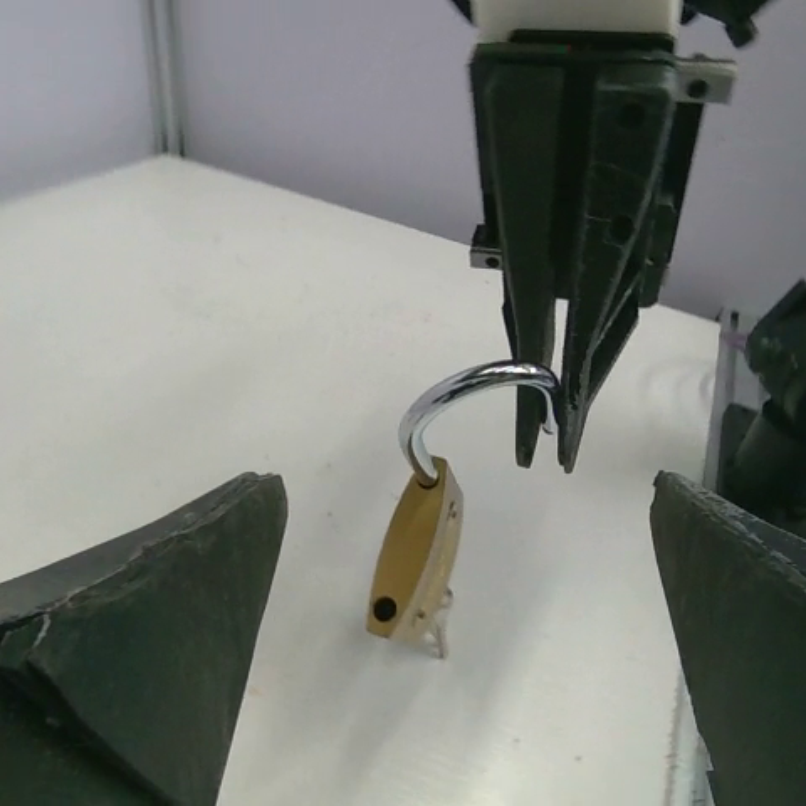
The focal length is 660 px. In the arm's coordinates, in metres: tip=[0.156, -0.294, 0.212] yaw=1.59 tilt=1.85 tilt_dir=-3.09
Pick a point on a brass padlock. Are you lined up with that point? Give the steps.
Brass padlock: pixel (408, 591)
Where the gripper would land, going straight down: below the image
Gap right in the image ≈ -0.009 m
Gap up in the image ≈ 0.039 m
Image right, in the arm's axes = (cos(yaw), sin(yaw)) = (cos(1.59), sin(1.59)) = (-0.019, 1.000)
Image up, in the arm's axes = (-sin(yaw), cos(yaw)) = (-1.000, -0.019)
Move = gap right * image right + gap up * image up = -0.009 * (-0.019, 1.000) + 0.039 * (-1.000, -0.019) = (-0.039, -0.010) m
Target = tip + move = (0.156, -0.294) + (-0.039, -0.010) = (0.117, -0.304) m
Distance to move = sqrt((-0.039)^2 + (-0.010)^2) = 0.040 m
Lined up (within 0.02 m)? 0.040 >= 0.02, so no
